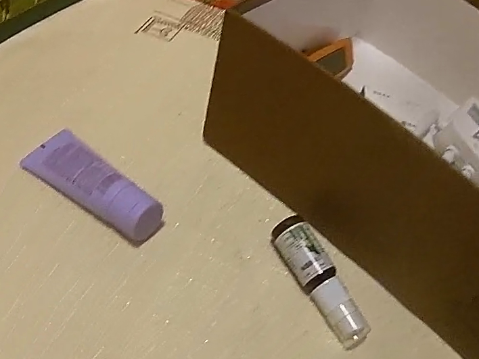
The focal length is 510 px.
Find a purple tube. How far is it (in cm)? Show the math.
Location: (66, 163)
Endpoints: (82, 206), (109, 165)
Size in the image = √((109 − 82)² + (206 − 165)²) = 49 px
Physical size ≈ 3.2 cm
Depth = focal length × physical size ÷ size in the image = 510 × 3.2 ÷ 49 = 33.3 cm
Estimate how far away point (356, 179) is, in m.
0.28
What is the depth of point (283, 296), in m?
0.32
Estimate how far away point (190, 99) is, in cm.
39.5
